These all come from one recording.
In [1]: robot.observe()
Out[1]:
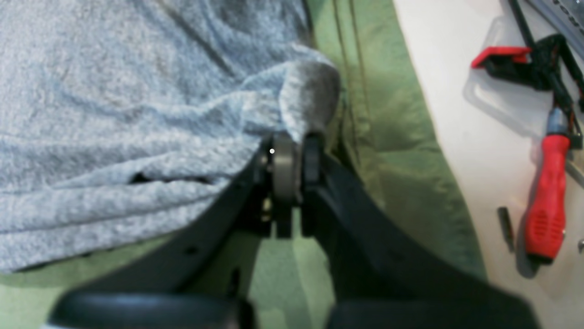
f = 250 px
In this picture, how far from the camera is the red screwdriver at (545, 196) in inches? 6.0
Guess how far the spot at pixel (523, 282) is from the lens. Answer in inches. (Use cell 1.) 6.0
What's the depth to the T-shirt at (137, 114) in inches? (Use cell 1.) 7.4
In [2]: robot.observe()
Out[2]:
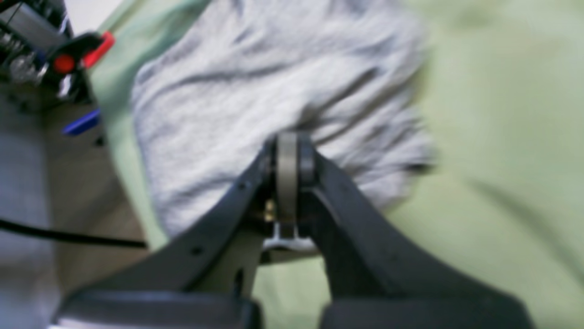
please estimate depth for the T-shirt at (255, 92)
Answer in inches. 9.0
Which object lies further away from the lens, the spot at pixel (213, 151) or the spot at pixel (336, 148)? spot at pixel (213, 151)
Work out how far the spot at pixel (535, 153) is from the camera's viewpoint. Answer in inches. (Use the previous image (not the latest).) 6.7
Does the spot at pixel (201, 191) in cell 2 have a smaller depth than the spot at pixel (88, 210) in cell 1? nope
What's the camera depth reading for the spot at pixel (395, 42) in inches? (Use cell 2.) 7.6
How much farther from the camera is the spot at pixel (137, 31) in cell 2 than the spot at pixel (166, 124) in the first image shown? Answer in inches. 7.2
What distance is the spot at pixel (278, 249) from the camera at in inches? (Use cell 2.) 6.9
